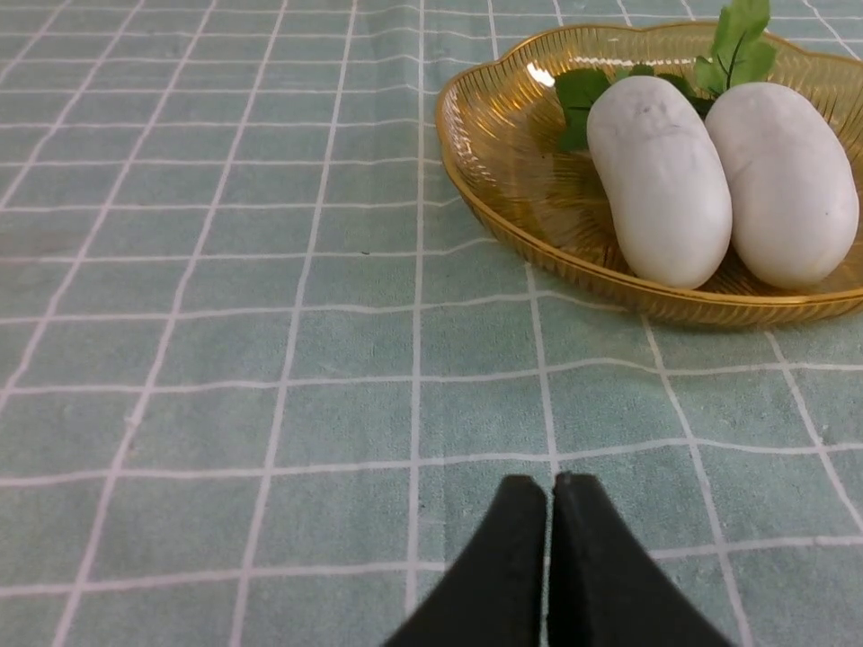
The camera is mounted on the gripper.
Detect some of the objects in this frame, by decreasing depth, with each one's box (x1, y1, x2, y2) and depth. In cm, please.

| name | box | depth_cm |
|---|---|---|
| green leaf | [557, 109, 589, 152] | 42.2 |
| green leaf | [730, 40, 776, 87] | 41.8 |
| green leaf | [555, 68, 611, 110] | 41.6 |
| green leaf | [694, 56, 726, 96] | 40.6 |
| white oblong vegetable | [705, 82, 859, 289] | 31.8 |
| white oblong vegetable | [587, 75, 732, 288] | 31.8 |

